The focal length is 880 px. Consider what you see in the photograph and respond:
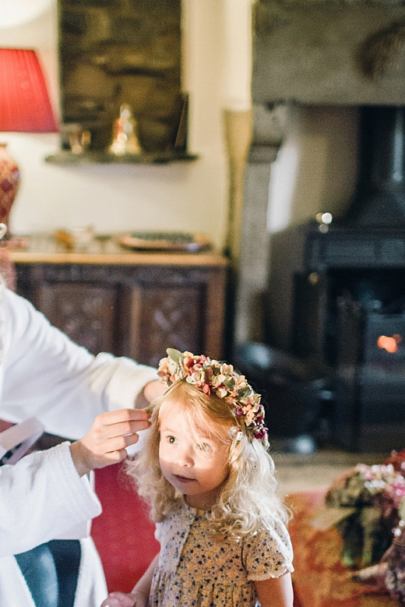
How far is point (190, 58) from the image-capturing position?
386 cm

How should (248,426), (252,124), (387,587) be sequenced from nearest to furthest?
1. (248,426)
2. (387,587)
3. (252,124)

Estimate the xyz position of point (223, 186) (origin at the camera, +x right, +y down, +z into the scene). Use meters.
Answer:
(0.09, -0.51, 3.96)

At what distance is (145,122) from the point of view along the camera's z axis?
390 centimetres

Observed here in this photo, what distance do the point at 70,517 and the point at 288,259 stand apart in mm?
2582

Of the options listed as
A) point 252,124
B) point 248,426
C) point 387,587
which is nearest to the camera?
point 248,426

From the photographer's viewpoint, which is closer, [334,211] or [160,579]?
[160,579]

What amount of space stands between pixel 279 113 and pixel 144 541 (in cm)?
175

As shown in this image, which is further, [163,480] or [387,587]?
[387,587]

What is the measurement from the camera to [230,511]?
1.27m

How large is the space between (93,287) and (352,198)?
4.08 ft

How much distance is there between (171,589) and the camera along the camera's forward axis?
52.6 inches

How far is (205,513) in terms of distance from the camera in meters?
1.32

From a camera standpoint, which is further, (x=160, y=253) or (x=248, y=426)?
(x=160, y=253)

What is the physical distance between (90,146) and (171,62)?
49 centimetres

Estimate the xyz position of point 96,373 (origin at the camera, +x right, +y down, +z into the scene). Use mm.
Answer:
(-231, 154, 1908)

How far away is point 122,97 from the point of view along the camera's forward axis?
3.88 m

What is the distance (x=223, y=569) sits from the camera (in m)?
1.30

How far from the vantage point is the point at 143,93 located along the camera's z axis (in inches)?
153

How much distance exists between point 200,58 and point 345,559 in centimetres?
247

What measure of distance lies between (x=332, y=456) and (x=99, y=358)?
1.89m

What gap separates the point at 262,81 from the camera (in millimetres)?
3464

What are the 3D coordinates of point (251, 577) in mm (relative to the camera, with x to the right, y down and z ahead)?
(74, 403, 1258)
